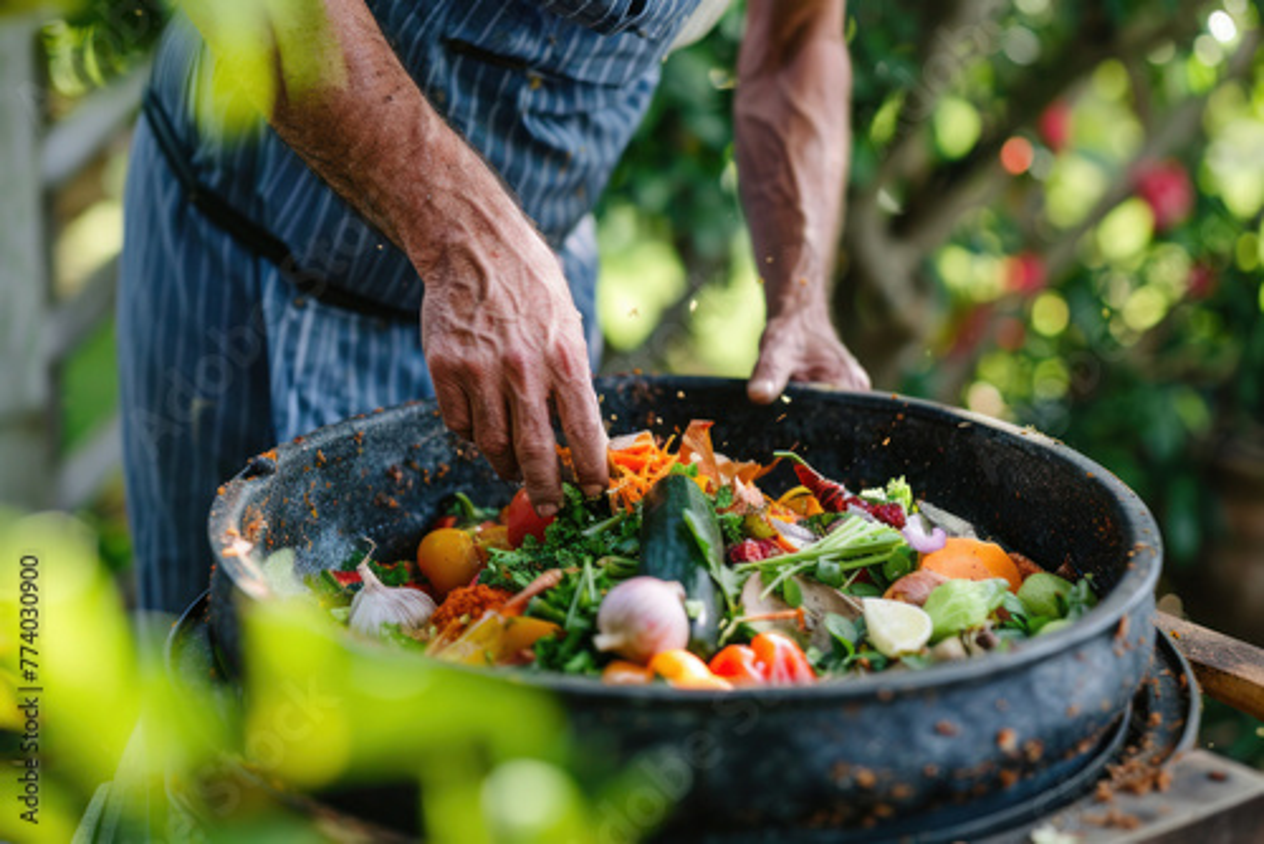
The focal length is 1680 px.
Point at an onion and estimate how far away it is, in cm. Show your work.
Pixel: (643, 620)
Edge pixels: (592, 638), (683, 605)
Span in pixels = √((683 - 592)² + (638 - 605)²) = 97 px
True span ≈ 6.3 cm
Distance = focal length × true span / span in pixels = 1680 × 6.3 / 97 = 109.1 cm
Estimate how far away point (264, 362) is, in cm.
158.8
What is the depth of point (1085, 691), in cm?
102.9
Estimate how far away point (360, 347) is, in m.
1.590
